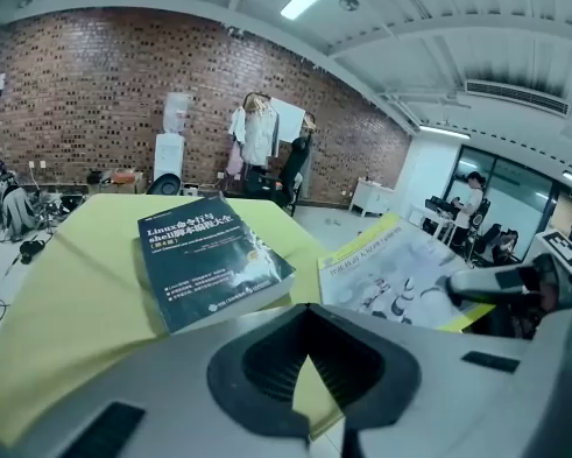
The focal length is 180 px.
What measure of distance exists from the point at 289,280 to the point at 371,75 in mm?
4039

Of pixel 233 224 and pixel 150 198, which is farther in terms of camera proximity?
pixel 150 198

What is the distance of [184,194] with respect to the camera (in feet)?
7.032

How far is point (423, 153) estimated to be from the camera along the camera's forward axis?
3.757 metres

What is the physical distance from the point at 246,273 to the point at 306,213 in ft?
9.344

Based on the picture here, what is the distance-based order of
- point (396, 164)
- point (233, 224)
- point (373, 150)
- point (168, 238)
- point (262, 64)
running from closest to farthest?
1. point (168, 238)
2. point (233, 224)
3. point (262, 64)
4. point (373, 150)
5. point (396, 164)

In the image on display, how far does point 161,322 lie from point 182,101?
2.343m

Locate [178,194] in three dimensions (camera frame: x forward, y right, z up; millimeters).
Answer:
(1955, -1300, 409)

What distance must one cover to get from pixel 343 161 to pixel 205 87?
8.961 feet

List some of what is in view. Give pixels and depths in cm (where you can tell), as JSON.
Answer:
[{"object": "brick wall", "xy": [79, 98]}, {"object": "blue book", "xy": [210, 259], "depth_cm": 24.5}]

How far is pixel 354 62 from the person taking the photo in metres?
2.224

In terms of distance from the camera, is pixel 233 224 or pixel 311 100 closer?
pixel 233 224

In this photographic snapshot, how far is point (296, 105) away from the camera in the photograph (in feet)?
7.946

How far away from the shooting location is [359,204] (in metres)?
3.731

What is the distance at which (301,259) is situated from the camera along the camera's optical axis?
1.256 ft

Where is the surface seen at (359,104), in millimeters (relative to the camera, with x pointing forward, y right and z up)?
(2855, 1428, 2500)

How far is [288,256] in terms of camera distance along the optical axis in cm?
37.7

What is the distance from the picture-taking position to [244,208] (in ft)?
1.856
